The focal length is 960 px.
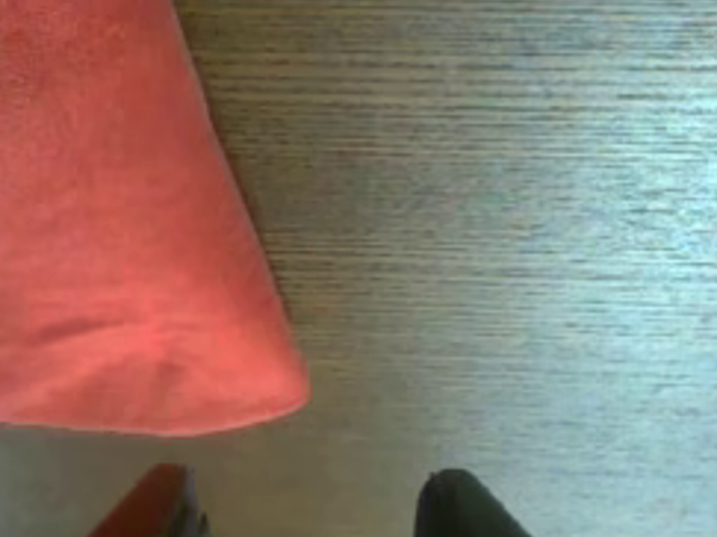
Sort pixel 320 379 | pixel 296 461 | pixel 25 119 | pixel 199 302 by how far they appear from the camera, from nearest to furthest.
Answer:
pixel 25 119 → pixel 199 302 → pixel 320 379 → pixel 296 461

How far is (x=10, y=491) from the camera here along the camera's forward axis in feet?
0.911

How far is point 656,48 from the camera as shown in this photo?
0.178 metres

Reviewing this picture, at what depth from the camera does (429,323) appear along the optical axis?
0.748 feet

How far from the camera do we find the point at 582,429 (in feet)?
0.833

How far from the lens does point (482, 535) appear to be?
7.9 cm

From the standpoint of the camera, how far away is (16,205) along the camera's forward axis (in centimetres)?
19.3

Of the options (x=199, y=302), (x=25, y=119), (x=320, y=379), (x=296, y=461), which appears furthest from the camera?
(x=296, y=461)

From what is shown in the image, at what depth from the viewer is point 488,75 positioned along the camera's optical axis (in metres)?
0.182

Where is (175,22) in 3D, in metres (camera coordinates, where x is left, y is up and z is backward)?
(0.034, 0.046, -0.174)

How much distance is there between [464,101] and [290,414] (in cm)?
10.3

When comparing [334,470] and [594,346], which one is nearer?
[594,346]

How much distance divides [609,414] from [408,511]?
66 mm

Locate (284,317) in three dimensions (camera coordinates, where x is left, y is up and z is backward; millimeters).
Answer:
(18, -11, -227)

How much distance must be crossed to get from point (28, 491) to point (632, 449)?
0.551 ft

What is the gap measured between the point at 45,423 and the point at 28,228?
0.224 feet

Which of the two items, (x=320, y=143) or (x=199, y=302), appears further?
(x=199, y=302)

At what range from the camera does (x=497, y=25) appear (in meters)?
0.174

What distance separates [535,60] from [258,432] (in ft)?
0.418

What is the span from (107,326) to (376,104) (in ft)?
0.268

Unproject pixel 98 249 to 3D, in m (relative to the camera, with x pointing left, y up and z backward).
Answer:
(0.055, 0.004, -0.202)

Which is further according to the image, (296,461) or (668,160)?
(296,461)

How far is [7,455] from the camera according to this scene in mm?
266
